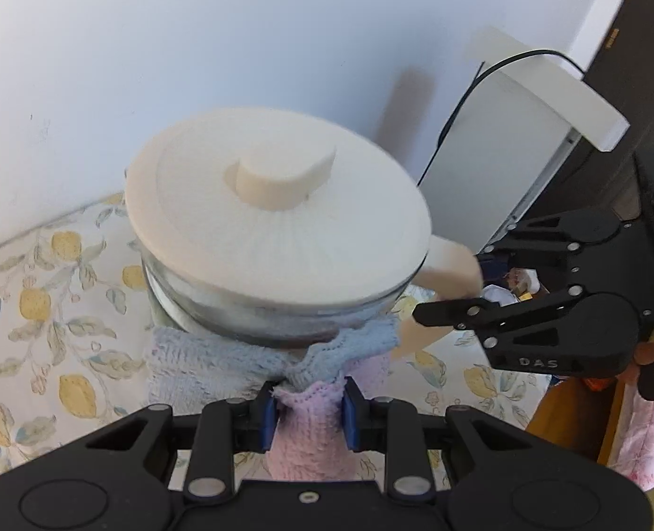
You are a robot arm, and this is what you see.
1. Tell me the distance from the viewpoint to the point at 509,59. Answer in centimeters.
37.8cm
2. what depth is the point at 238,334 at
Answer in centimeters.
13.2cm
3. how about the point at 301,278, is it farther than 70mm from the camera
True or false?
true
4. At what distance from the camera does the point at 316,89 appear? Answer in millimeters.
484mm
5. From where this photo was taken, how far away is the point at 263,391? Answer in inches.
4.6in
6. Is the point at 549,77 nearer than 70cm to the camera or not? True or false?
true
